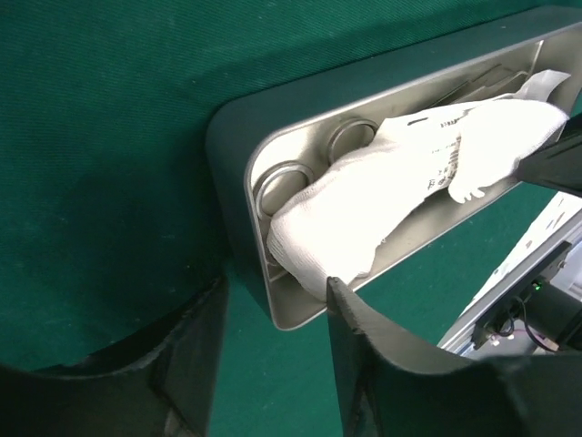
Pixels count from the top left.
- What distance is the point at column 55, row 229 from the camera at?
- 3.9 in
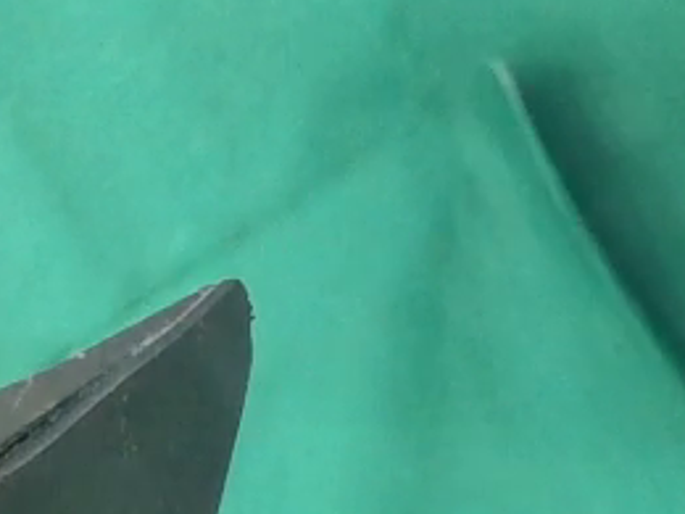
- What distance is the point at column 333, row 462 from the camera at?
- 9.9 in
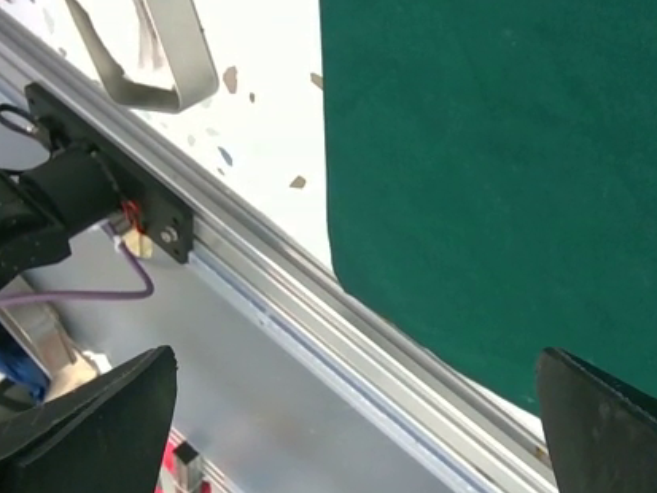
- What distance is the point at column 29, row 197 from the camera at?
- 18.9 in
